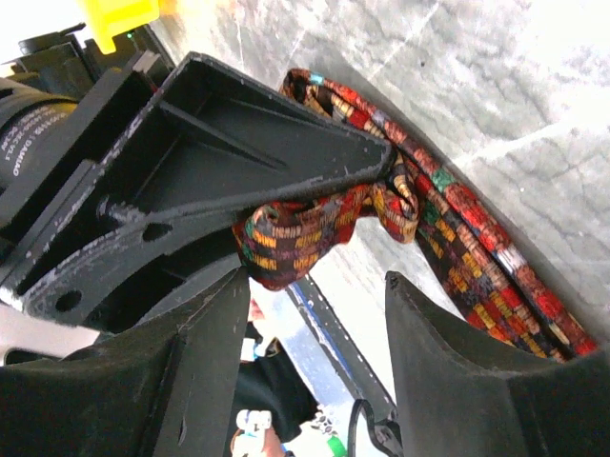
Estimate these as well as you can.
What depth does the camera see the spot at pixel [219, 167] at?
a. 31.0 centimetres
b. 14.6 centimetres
b
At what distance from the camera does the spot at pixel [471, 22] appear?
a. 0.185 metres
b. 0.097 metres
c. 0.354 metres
b
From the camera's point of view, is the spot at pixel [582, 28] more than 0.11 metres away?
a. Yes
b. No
b
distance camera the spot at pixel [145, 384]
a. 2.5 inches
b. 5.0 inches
a
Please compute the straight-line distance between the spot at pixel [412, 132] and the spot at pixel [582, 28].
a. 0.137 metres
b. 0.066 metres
b
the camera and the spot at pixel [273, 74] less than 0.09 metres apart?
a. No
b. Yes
a
